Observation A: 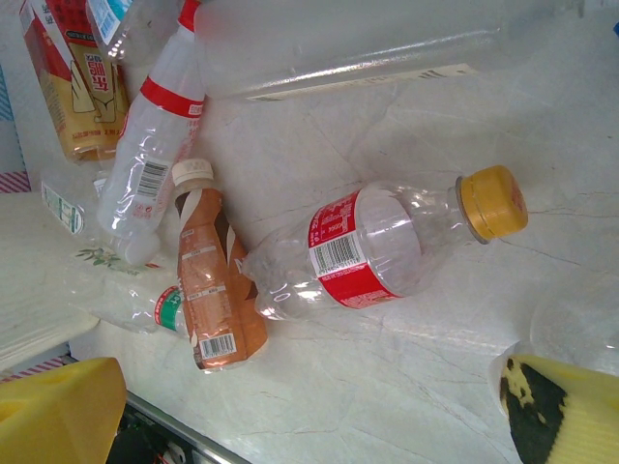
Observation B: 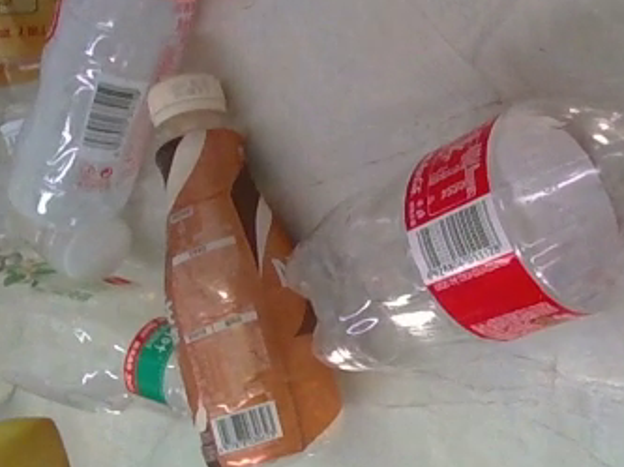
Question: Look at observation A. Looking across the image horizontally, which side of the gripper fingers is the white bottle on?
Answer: Left.

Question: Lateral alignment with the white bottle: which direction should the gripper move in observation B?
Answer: Right.

